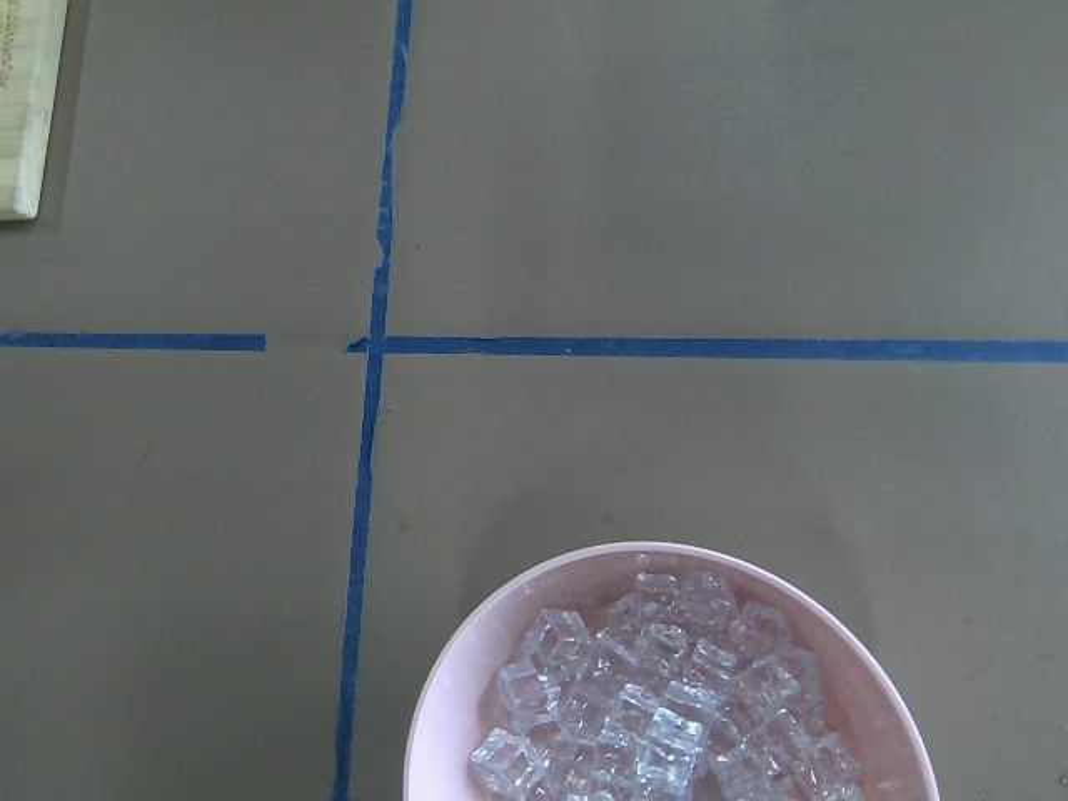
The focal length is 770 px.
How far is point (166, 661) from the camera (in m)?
0.458
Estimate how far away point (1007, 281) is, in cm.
36.9
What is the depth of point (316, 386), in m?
0.453
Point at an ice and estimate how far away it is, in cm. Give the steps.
Pixel: (558, 643)
Edge pixels: (541, 670), (578, 614)
Apparent size = √((578 − 541)² + (670 − 614)²) = 67 px
Physical size ≈ 3.1 cm
Depth = focal length × physical size / apparent size = 770 × 3.1 / 67 = 35.6 cm
